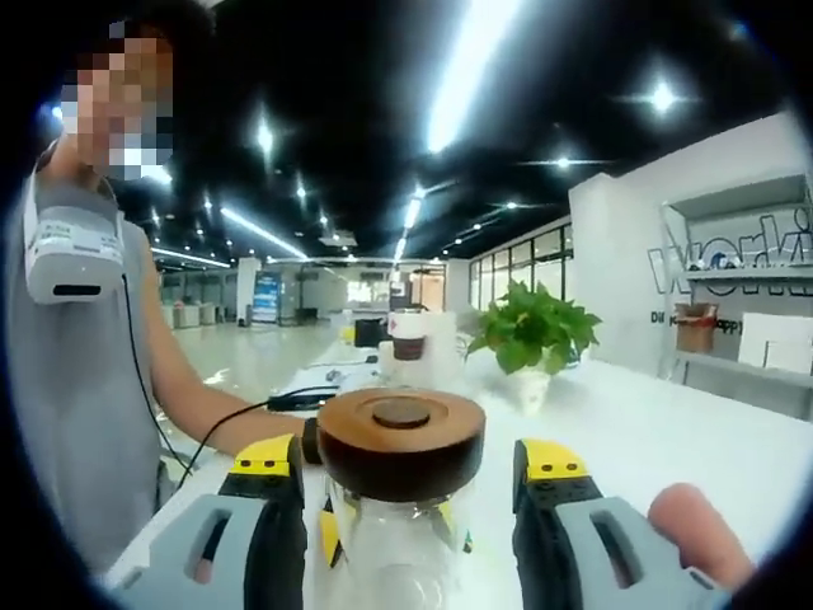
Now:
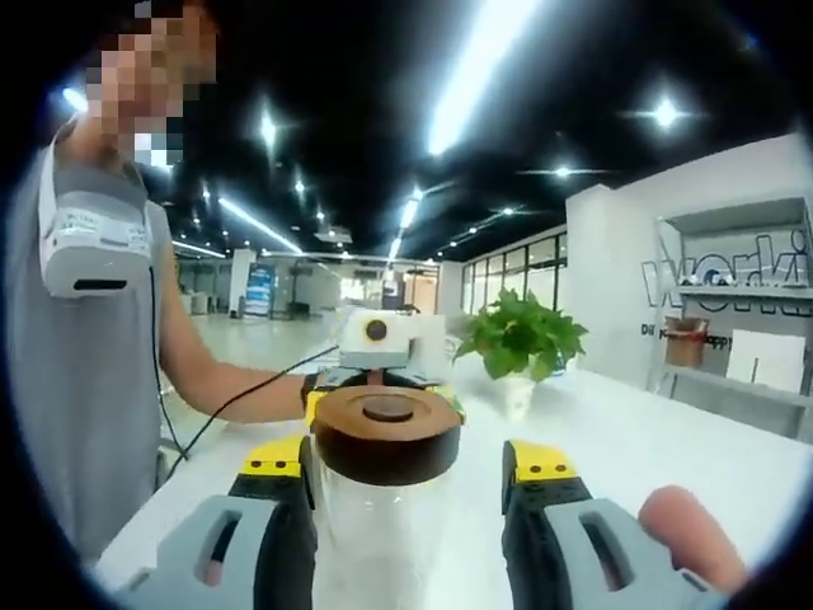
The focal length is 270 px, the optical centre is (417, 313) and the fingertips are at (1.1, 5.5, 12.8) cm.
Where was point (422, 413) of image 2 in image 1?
[439, 416]
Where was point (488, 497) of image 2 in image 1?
[497, 494]
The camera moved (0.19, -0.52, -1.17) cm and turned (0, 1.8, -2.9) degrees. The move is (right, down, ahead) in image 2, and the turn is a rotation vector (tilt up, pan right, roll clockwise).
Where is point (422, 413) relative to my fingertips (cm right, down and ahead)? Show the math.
Match in image 1: (439, 416)
Lens distortion: small
With the camera's turn undone = (439, 416) rotated by (0, -1.8, 2.9) degrees = (425, 417)
Disparity in y = 417 - 413 = 4 px, too small to triangulate
Depth by eye ~ 12.0 cm
Right of the camera ~ 0.2 cm
Down from the camera ~ 4.6 cm
Offset = (right, down, depth) - fingertips = (0.2, 4.6, 12.0) - (1.1, 5.5, 12.8) = (-0.9, -0.9, -0.8) cm
Would the fingertips close on that exact spot? yes
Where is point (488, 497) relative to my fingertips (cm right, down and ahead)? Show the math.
Match in image 1: (497, 494)
Lens distortion: too large to triangulate
Depth by eye ~ 28.1 cm
Right of the camera ~ 9.2 cm
Down from the camera ~ 23.8 cm
Offset = (right, down, depth) - fingertips = (9.2, 23.8, 28.1) - (1.1, 5.5, 12.8) = (8.1, 18.3, 15.3) cm
Would the fingertips close on that exact spot? no
